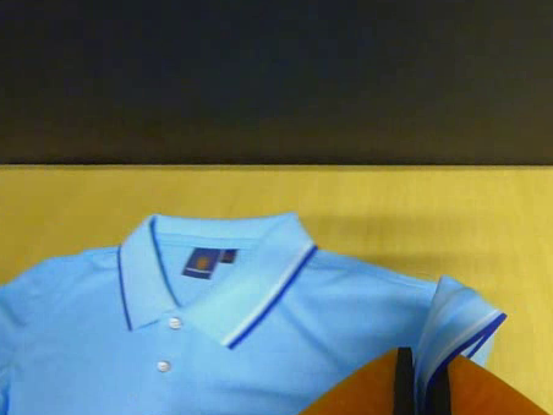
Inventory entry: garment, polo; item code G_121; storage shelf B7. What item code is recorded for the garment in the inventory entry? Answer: The recorded item code is G_121.
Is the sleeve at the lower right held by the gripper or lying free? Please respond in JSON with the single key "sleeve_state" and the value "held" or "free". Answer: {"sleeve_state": "held"}
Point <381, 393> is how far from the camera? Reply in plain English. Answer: As far as I can tell, point <381, 393> is 9.7 centimetres from the camera.
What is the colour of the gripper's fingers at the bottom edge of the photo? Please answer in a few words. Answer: Orange and black
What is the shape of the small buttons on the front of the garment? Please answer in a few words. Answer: Round
